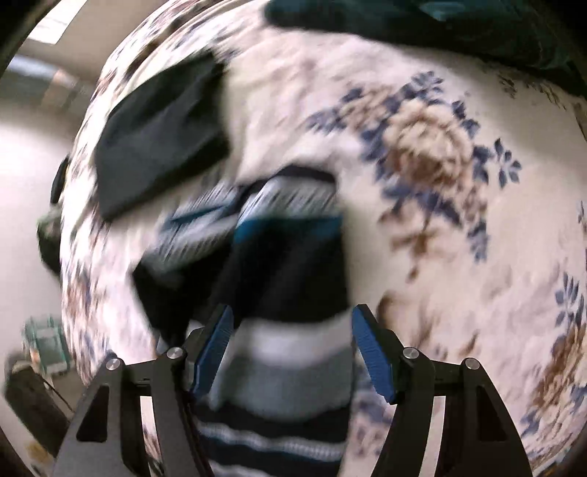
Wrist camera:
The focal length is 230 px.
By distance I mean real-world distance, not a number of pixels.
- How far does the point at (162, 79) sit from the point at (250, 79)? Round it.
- 0.17 m.
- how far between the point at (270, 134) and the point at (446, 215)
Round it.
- 0.23 m.
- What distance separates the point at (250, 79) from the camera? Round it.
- 0.27 m.
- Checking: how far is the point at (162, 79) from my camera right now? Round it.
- 0.27 m.
